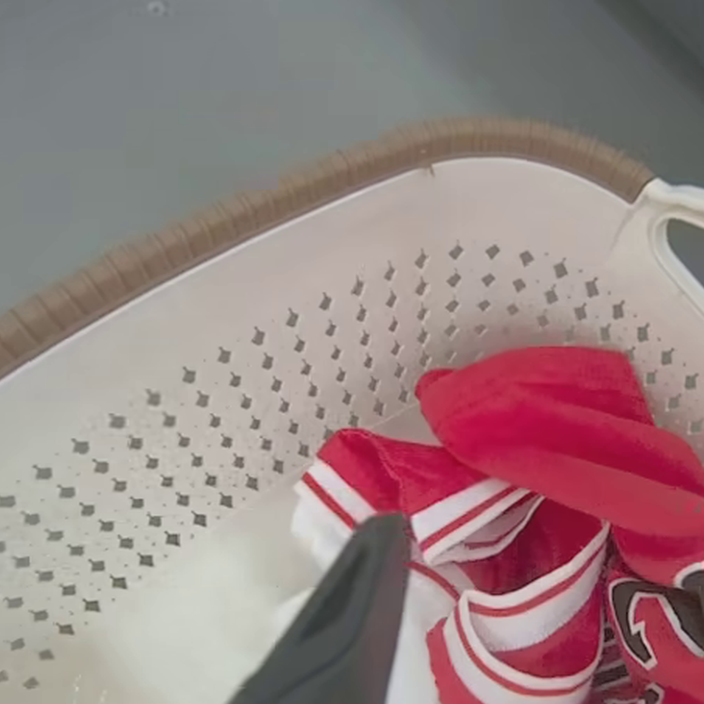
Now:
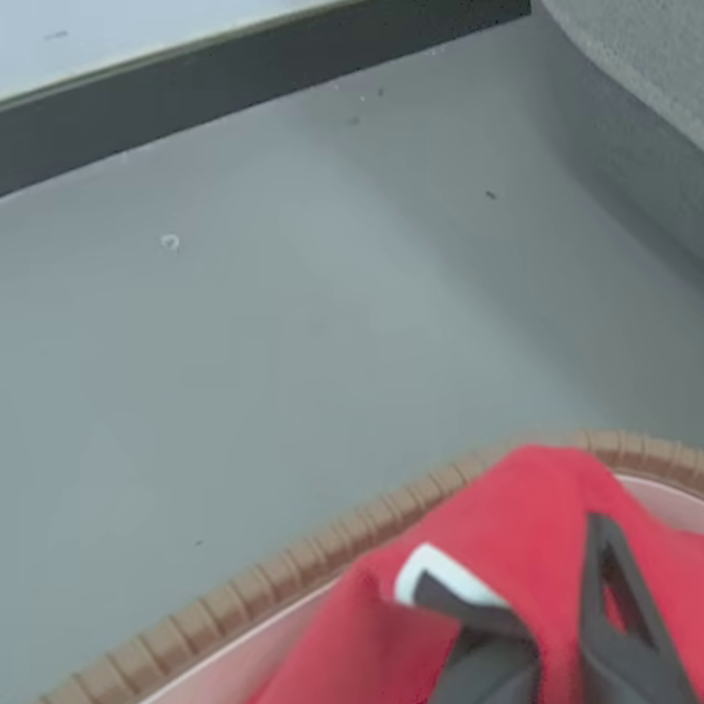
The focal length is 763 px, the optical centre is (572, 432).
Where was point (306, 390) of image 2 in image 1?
[292, 154]
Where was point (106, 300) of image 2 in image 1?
[104, 66]
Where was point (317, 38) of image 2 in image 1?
out of view
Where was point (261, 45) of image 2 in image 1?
out of view
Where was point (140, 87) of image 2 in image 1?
out of view
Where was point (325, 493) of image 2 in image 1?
hidden
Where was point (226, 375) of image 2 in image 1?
[217, 137]
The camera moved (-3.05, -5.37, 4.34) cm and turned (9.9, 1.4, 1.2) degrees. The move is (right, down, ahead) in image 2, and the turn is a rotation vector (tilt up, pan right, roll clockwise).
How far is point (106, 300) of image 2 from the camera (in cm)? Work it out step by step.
In image 1: (104, 66)
Lens distortion: too large to triangulate
Estimated depth ~ 37.5 cm
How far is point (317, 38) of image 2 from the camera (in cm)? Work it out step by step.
In image 1: out of view, so can't triangulate
Estimated depth ~ 46.1 cm
